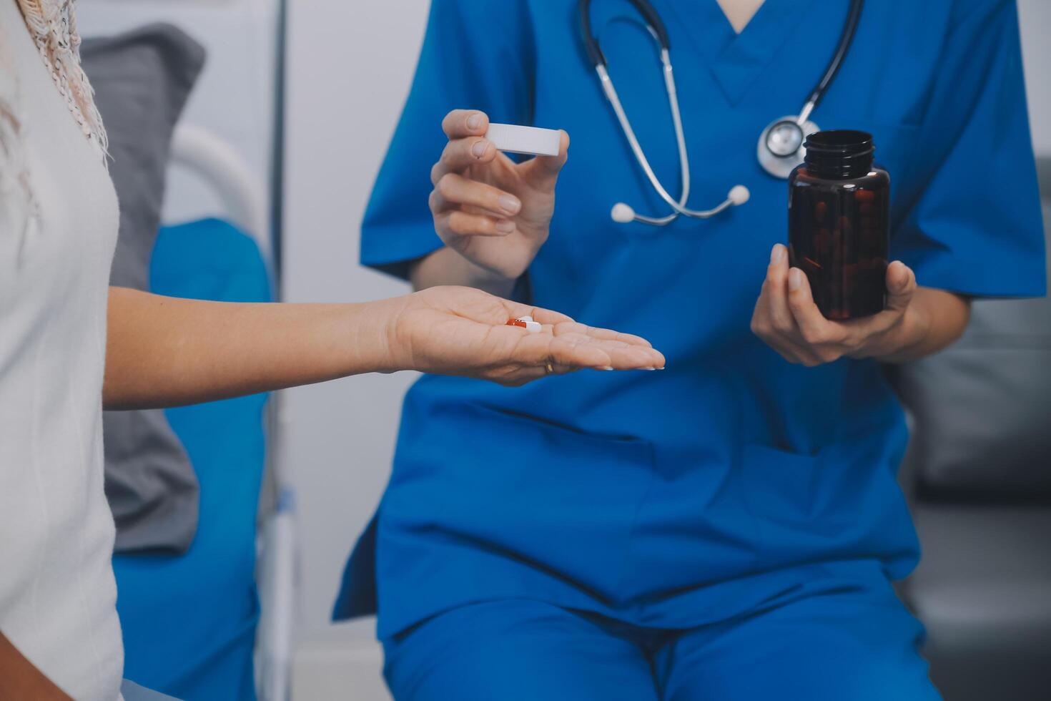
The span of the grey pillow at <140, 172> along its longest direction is 0.46 meters.
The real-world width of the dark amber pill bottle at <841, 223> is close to 0.06 meters.
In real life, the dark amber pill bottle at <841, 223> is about 0.12 meters long.
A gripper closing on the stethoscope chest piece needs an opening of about 0.05 meters.
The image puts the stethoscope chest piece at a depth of 1.19 meters.
